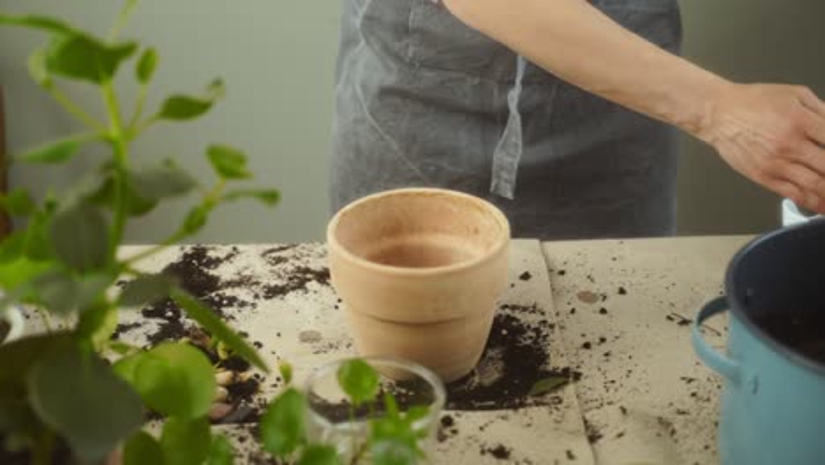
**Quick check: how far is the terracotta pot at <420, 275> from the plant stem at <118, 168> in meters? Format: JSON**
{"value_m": 0.4}

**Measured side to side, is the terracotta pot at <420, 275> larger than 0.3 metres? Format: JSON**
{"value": false}

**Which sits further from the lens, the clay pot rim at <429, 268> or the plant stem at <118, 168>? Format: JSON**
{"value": "clay pot rim"}

